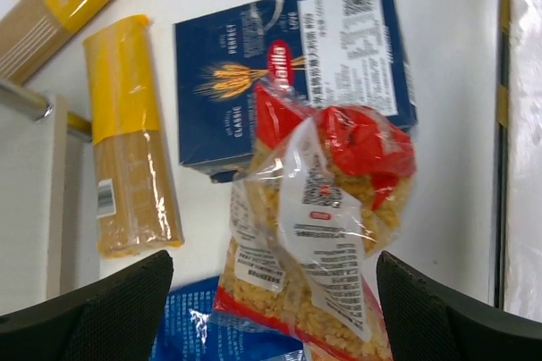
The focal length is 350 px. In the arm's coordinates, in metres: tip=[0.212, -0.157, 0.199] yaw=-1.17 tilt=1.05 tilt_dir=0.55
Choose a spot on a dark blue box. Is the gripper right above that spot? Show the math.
Dark blue box: pixel (229, 48)
Going straight down, the gripper lands at: (302, 261)
Gap right in the image: about -0.080 m
Gap up in the image: about 0.189 m
Image right, in the arm's axes = (cos(yaw), sin(yaw)) = (cos(-1.17), sin(-1.17)) = (0.390, -0.921)
Image up, in the arm's axes = (-sin(yaw), cos(yaw)) = (0.921, 0.390)
Move = gap right * image right + gap up * image up = -0.080 * (0.390, -0.921) + 0.189 * (0.921, 0.390) = (0.143, 0.147) m
New position = tip + move = (0.212, -0.157) + (0.143, 0.147) = (0.355, -0.010) m
Distance to move = sqrt(0.143^2 + 0.147^2) = 0.205 m
Lined up (within 0.02 m)? 0.205 >= 0.02, so no
